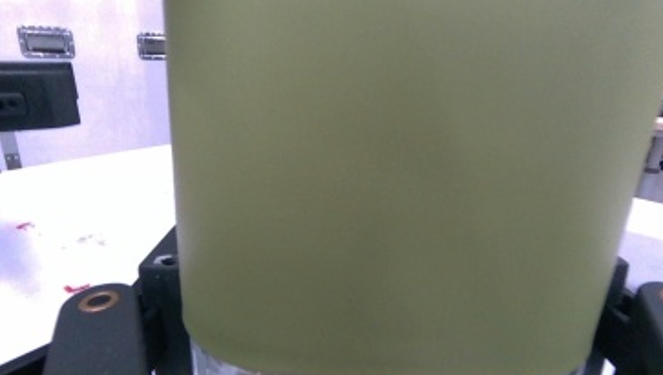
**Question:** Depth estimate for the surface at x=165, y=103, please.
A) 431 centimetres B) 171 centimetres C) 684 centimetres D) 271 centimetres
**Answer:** B)

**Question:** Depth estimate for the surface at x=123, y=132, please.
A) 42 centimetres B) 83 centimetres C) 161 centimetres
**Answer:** C)

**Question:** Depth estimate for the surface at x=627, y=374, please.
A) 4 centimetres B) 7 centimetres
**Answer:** B)

